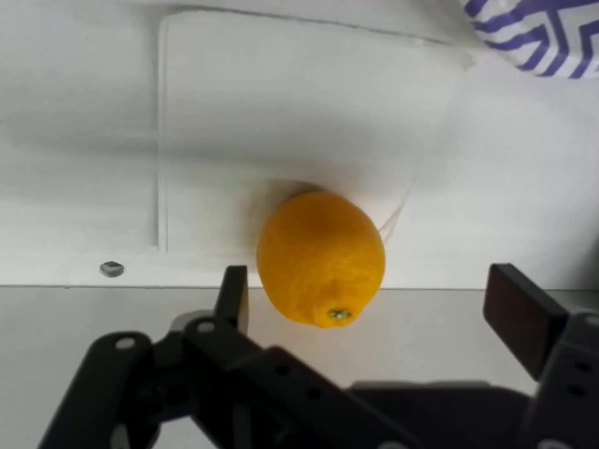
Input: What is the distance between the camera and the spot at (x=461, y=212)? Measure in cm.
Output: approximately 26.3 centimetres
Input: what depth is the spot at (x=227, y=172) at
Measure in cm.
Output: approximately 21.8 centimetres
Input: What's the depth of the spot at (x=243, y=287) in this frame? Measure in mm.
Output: approximately 140 millimetres
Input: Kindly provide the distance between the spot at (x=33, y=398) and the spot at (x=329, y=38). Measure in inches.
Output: approximately 8.1 inches
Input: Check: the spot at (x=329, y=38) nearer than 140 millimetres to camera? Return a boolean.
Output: false
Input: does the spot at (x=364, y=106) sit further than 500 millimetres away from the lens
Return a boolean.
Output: false
